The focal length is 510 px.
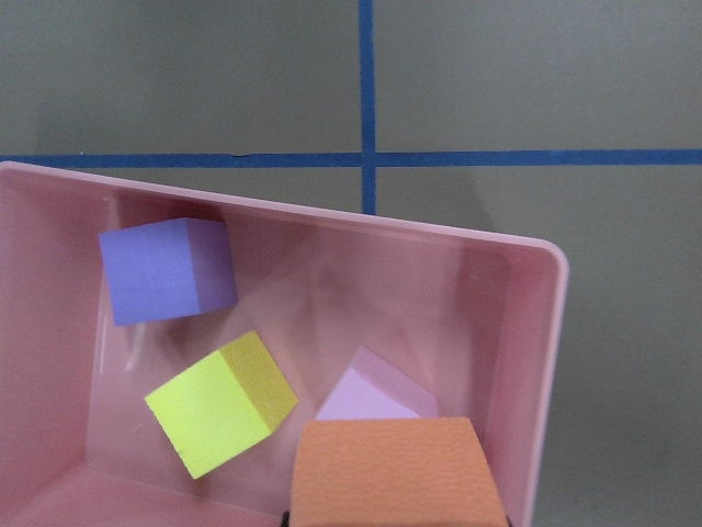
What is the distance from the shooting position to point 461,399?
35.5 centimetres

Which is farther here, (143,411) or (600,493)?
(143,411)

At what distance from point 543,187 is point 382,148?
11.3 centimetres

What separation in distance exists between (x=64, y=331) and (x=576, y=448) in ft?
1.22

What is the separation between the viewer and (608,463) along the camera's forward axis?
34.5 cm

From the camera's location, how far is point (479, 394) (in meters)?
0.35

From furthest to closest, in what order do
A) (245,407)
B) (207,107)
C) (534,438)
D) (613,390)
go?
(207,107)
(613,390)
(245,407)
(534,438)

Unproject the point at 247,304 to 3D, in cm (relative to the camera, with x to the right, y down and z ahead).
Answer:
(-7.8, 3.2, 37.8)

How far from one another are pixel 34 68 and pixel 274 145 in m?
0.21

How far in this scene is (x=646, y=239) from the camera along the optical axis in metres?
0.33

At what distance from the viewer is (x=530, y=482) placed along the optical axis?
25.5 centimetres

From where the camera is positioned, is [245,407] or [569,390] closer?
[245,407]

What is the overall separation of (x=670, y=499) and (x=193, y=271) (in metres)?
0.35

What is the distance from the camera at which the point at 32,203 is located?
1.069 feet

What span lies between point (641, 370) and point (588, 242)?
9.3 centimetres

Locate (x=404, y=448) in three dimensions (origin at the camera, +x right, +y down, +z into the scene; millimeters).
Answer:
(16, 55, 150)

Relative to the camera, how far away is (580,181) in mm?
338

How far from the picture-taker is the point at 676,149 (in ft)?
1.07

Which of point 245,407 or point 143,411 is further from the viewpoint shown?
point 143,411

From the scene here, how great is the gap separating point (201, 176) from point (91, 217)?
8.8 cm

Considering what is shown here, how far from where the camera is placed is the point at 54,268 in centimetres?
35.2

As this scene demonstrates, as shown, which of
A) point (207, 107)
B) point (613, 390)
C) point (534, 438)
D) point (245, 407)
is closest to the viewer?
point (534, 438)

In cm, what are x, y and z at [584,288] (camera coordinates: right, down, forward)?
(15.7, 1.8, 34.1)
